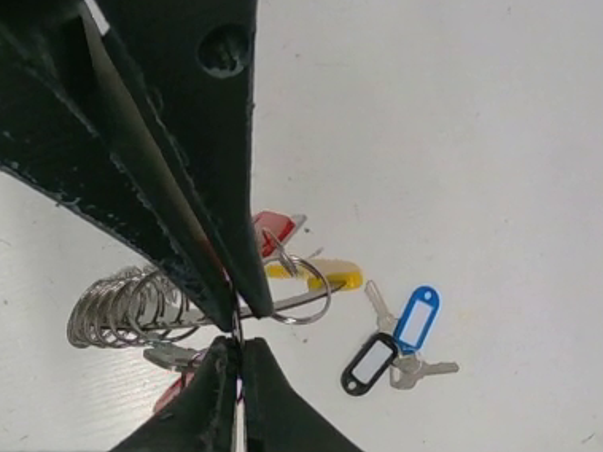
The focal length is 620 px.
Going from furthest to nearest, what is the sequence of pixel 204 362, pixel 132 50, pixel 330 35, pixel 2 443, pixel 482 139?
pixel 482 139
pixel 330 35
pixel 2 443
pixel 204 362
pixel 132 50

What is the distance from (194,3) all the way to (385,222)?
0.359 m

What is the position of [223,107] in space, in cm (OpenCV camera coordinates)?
(-1.2, -1.7, 9.2)

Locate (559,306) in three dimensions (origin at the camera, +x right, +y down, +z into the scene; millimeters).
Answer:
(188, 60, 468)

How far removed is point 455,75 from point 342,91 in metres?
0.083

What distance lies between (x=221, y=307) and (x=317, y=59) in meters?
0.304

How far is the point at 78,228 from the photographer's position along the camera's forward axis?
363 millimetres

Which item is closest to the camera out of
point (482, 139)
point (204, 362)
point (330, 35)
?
point (204, 362)

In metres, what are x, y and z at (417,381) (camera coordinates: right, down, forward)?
(0.080, 0.109, 0.433)

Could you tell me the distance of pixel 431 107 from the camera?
43.4 cm

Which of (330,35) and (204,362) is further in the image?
(330,35)

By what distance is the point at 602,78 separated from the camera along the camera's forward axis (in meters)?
0.476

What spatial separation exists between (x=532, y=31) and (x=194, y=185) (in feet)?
1.364

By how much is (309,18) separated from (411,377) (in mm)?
249

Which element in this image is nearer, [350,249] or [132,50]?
[132,50]

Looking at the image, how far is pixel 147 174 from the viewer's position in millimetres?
102

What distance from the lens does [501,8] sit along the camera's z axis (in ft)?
1.475

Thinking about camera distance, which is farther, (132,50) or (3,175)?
(3,175)

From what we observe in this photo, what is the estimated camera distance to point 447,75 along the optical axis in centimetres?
43.8

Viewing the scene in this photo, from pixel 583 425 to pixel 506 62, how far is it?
0.902 feet

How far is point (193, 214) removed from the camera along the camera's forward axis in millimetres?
119

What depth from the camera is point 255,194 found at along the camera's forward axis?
0.397m

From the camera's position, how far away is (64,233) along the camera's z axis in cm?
36.0
